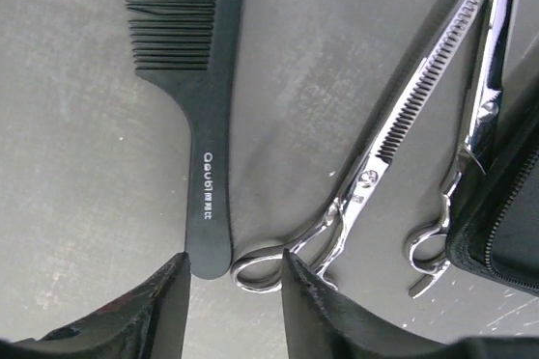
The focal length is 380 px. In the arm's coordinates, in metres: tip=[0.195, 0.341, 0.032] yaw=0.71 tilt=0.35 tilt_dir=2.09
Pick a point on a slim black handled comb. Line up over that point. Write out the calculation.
Slim black handled comb: pixel (185, 28)
Spot straight below the gripper: (233, 233)
Gap right in the image ≈ -0.015 m
Gap up in the image ≈ 0.082 m
Image right, in the arm's axes = (cos(yaw), sin(yaw)) = (cos(0.71), sin(0.71)) = (0.758, 0.652)
Image up, in the arm's axes = (-sin(yaw), cos(yaw)) = (-0.652, 0.758)
Move = gap right × image right + gap up × image up = -0.015 × (0.758, 0.652) + 0.082 × (-0.652, 0.758) = (-0.065, 0.052) m
Goal = tip + move = (0.195, 0.341) + (-0.065, 0.052) = (0.130, 0.393) m
Length of the move = √((-0.065)² + 0.052²) = 0.083 m
Lined up before the move (within 0.02 m)? 0.083 ≥ 0.02, so no
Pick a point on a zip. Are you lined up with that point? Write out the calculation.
Zip: pixel (536, 153)
Spot straight below the gripper: (233, 233)
Gap right in the image ≈ 0.104 m
Gap up in the image ≈ 0.045 m
Image right, in the arm's axes = (cos(yaw), sin(yaw)) = (cos(0.71), sin(0.71)) = (0.758, 0.652)
Image up, in the arm's axes = (-sin(yaw), cos(yaw)) = (-0.652, 0.758)
Move = gap right × image right + gap up × image up = 0.104 × (0.758, 0.652) + 0.045 × (-0.652, 0.758) = (0.049, 0.102) m
Goal = tip + move = (0.195, 0.341) + (0.049, 0.102) = (0.244, 0.443) m
Length of the move = √(0.049² + 0.102²) = 0.113 m
Lined up (within 0.02 m)? 0.113 ≥ 0.02, so no
